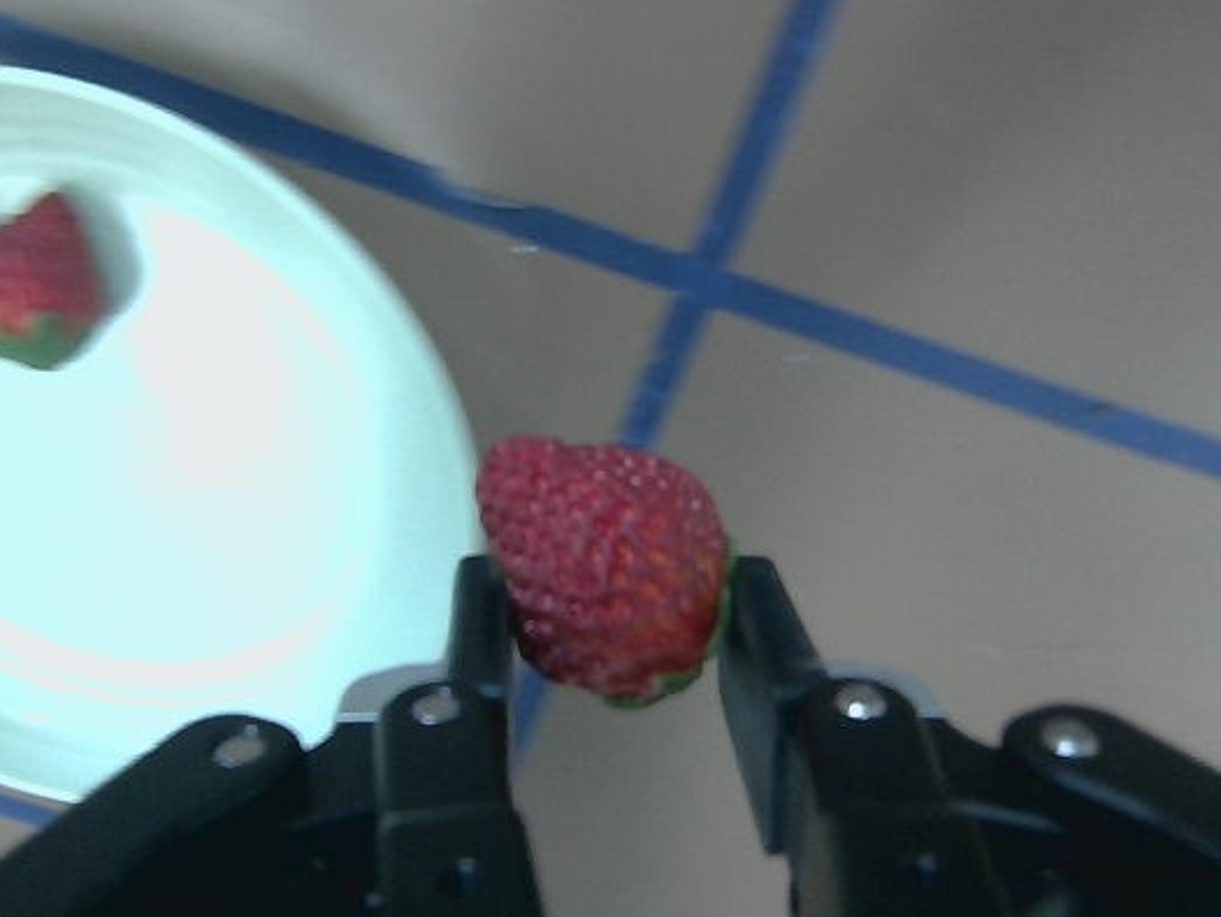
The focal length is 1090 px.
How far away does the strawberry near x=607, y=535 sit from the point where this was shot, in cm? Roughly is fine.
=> approx. 14 centimetres
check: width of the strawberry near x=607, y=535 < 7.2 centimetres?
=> yes
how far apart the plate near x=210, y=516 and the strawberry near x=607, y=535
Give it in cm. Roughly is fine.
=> approx. 17 centimetres
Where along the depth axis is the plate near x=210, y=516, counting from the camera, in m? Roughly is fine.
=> approx. 0.28 metres
